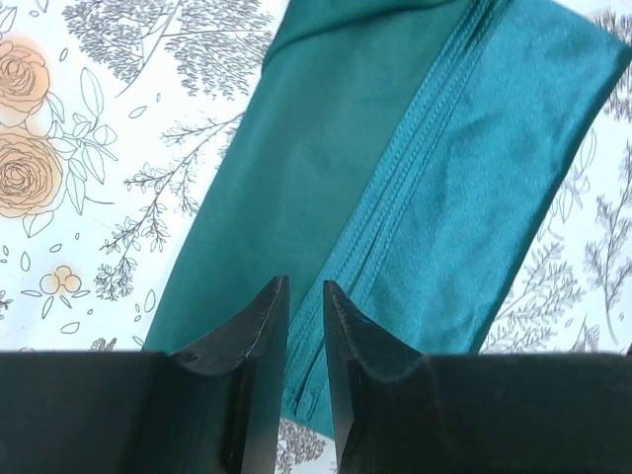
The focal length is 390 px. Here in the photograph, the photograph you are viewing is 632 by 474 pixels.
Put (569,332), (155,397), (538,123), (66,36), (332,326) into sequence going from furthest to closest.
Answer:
(569,332)
(538,123)
(66,36)
(332,326)
(155,397)

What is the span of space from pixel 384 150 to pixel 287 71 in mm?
57

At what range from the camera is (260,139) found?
17.6cm

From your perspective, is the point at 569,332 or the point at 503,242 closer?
the point at 503,242

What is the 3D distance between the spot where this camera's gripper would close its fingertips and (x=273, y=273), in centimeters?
3.7

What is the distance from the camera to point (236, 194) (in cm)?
17.7

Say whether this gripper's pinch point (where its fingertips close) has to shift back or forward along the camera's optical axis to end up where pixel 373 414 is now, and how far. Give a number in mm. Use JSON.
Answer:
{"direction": "back", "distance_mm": 99}

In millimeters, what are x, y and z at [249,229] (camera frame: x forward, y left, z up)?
(179, 27, 5)

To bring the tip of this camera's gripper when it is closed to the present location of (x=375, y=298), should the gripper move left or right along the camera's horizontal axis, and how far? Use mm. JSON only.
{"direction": "right", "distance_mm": 35}

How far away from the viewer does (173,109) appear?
0.17 metres

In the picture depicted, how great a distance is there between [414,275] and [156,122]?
0.14m

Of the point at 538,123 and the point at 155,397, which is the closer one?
the point at 155,397

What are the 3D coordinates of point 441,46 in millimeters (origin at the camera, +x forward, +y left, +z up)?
(179, -62, 90)

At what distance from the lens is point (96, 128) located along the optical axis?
0.17 meters

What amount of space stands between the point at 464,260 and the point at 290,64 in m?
0.13

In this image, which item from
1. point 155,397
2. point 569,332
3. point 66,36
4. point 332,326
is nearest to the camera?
point 155,397

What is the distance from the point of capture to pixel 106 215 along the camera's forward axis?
0.18 m

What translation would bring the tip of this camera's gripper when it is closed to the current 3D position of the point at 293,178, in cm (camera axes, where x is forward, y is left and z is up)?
(3.1, 0.5, 4.7)

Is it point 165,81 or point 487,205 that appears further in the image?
point 487,205

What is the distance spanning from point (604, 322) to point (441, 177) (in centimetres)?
13.5

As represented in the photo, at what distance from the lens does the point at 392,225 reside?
18.7 centimetres

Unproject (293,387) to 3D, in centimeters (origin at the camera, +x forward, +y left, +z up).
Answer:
(19.3, 0.7, -7.4)

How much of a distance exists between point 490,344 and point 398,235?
8.5 cm

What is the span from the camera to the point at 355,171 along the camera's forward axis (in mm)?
183

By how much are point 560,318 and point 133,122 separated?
0.802 feet

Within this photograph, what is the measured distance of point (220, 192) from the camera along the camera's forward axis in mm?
177

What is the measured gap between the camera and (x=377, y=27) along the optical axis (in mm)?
176
